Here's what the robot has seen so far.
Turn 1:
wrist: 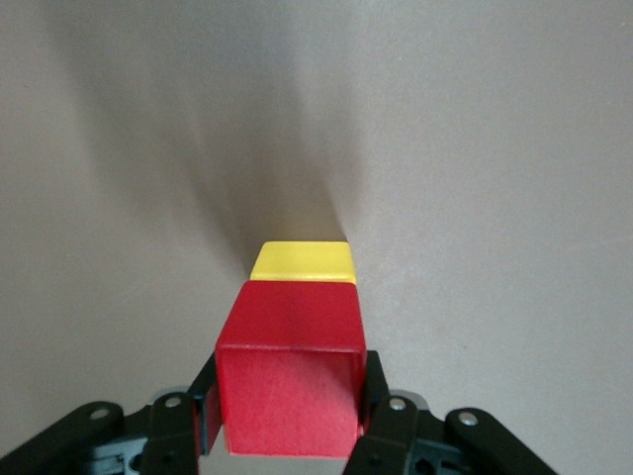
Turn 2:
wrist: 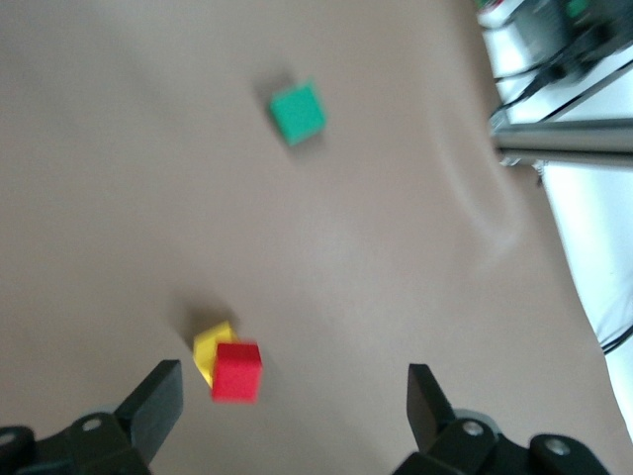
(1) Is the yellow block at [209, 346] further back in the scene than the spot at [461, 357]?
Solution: No
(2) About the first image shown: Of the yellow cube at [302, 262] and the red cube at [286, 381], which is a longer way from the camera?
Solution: The yellow cube is further.
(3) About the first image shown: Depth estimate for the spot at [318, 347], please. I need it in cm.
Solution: It's about 12.1 cm away.
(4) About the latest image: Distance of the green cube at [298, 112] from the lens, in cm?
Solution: It's roughly 42.1 cm from the lens.
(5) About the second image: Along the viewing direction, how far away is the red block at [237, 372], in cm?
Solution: It's about 42.3 cm away.
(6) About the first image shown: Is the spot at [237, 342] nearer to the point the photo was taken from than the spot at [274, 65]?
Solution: Yes
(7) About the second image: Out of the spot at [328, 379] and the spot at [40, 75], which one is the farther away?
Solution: The spot at [328, 379] is more distant.
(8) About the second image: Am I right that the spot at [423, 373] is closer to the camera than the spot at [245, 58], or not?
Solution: Yes
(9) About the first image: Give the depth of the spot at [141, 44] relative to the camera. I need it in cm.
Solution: Somewhere near 19.5 cm.
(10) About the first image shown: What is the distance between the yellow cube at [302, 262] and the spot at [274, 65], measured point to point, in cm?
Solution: approx 10.3 cm
